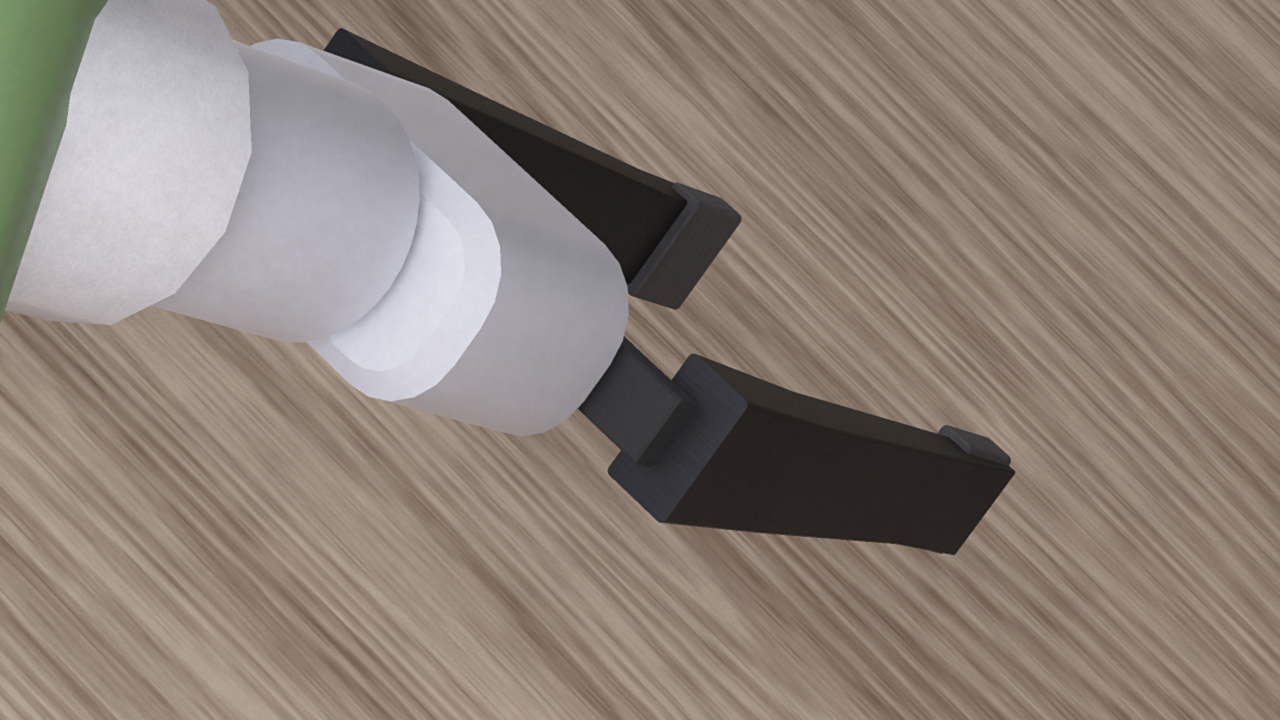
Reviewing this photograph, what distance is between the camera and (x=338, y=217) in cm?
88.0

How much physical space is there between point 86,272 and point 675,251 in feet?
0.812

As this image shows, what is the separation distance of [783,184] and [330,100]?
33.8 cm

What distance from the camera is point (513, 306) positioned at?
0.900 m

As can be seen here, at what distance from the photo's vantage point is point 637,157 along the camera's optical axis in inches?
47.47

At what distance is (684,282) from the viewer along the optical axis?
107.2 centimetres

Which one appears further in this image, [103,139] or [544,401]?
[544,401]

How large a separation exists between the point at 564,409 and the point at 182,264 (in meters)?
0.104

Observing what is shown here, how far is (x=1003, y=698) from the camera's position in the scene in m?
1.154

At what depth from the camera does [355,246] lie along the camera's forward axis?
88.6 centimetres

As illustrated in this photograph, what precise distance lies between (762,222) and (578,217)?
0.170 m

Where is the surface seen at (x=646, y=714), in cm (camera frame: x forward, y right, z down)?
(112.8, 0.1, 7.4)

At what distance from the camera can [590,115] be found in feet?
3.965

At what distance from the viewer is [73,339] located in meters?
1.139

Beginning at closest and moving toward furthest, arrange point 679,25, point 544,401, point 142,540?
point 544,401
point 142,540
point 679,25

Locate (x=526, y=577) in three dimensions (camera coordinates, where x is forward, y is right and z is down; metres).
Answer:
(1.138, -0.024, 0.046)

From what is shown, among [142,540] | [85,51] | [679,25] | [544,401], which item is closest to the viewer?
[85,51]

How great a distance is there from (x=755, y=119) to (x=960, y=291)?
6.1cm

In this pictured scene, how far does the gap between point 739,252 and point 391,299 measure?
305 millimetres

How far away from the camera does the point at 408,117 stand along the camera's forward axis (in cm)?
92.5

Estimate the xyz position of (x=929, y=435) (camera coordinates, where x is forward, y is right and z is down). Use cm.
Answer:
(101.0, 5.4, 1.4)

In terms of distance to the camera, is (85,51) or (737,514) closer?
(85,51)
